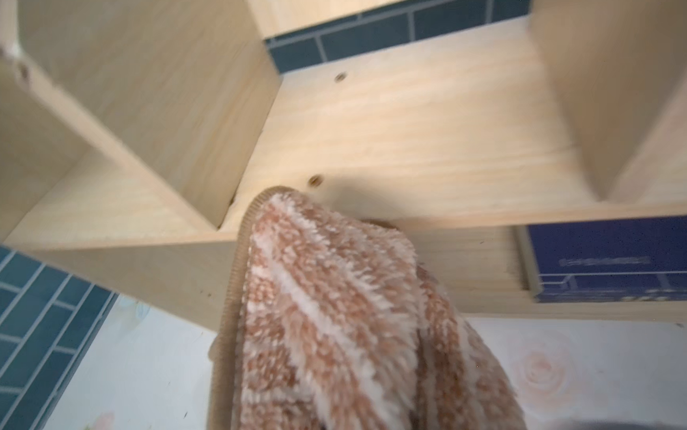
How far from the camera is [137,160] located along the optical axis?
0.376 ft

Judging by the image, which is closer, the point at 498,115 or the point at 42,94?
the point at 42,94

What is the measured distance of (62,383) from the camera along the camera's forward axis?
1.536ft

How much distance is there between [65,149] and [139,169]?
17.8 centimetres

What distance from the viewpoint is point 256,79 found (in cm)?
19.4

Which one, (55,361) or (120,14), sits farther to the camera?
(55,361)

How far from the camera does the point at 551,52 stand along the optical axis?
0.143 m

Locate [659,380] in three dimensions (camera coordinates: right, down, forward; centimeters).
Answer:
(30.7, 15.0, 24.2)

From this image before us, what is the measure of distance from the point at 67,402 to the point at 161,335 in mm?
160

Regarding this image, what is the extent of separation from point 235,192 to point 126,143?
0.062 m

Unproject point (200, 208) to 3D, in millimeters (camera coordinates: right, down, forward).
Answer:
(-74, -3, 141)

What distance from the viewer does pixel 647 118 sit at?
0.079 meters

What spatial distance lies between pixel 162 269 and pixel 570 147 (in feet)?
1.116

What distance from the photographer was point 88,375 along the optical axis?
443 mm

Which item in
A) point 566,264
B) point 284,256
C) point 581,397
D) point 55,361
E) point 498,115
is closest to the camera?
point 284,256

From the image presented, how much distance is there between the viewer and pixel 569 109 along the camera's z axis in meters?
0.123

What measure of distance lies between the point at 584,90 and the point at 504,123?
0.032 meters

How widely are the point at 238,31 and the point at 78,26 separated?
95mm

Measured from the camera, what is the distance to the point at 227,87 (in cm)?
16.5

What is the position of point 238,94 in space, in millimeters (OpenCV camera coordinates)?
(-67, -72, 174)

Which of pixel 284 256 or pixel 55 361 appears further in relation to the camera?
pixel 55 361

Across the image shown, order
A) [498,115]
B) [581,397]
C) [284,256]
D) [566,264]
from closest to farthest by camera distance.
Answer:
[284,256] < [498,115] < [566,264] < [581,397]

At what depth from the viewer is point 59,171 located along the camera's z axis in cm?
22.6
